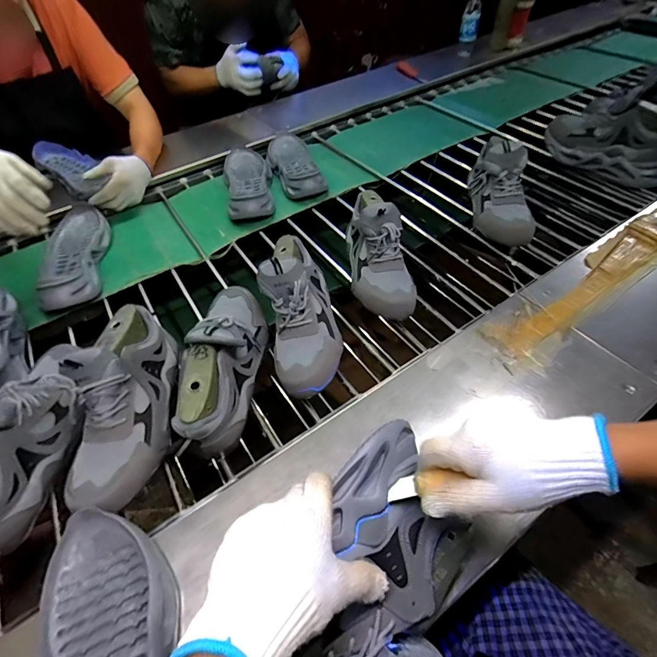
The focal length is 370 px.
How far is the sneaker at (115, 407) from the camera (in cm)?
49.5
